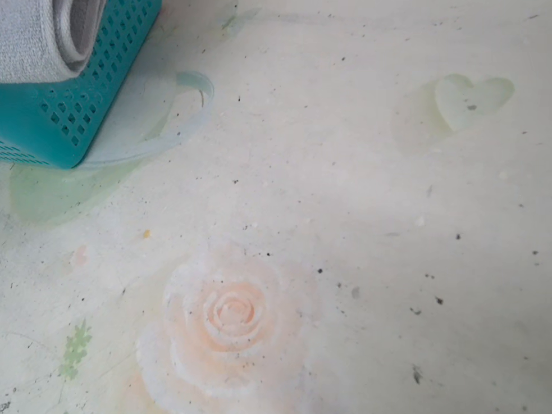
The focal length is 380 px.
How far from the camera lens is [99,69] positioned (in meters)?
0.301

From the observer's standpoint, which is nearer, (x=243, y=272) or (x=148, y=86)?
(x=243, y=272)

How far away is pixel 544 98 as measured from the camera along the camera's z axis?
0.204 m

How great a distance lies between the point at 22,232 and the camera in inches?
11.52

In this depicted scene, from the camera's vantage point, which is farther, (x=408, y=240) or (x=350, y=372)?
(x=408, y=240)

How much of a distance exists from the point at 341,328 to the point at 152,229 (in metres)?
0.136

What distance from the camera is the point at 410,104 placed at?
22.6cm

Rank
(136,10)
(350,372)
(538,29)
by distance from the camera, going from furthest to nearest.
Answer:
(136,10) → (538,29) → (350,372)

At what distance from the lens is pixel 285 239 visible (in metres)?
0.210

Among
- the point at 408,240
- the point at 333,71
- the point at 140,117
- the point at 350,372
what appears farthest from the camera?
the point at 140,117

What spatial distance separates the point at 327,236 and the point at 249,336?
63 mm

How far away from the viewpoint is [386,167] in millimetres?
212

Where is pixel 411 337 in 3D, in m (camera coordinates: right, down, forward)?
(0.055, 0.052, 0.170)

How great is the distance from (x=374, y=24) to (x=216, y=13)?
143mm

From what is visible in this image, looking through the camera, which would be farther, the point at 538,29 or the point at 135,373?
the point at 538,29

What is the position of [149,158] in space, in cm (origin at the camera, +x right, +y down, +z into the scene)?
(-9.9, -3.4, 27.9)

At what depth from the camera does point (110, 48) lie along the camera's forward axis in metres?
0.308

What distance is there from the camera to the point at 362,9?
275 mm

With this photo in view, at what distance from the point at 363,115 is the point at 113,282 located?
183mm

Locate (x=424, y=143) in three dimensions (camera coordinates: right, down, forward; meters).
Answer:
(0.072, -0.029, 0.212)

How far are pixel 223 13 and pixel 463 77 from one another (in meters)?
0.202

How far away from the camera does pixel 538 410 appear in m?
0.148

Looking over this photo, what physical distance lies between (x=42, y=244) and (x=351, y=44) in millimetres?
267
